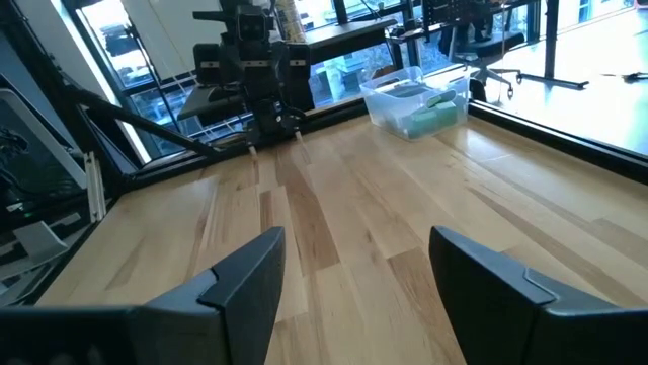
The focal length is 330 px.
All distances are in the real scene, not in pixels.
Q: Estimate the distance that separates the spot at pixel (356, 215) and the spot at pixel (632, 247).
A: about 0.269 metres
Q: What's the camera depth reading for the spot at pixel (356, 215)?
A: about 0.425 metres
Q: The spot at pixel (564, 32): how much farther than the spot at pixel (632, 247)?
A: about 3.554 metres
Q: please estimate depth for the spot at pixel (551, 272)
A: about 0.279 metres
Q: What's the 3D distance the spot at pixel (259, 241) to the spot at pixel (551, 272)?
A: about 0.287 metres
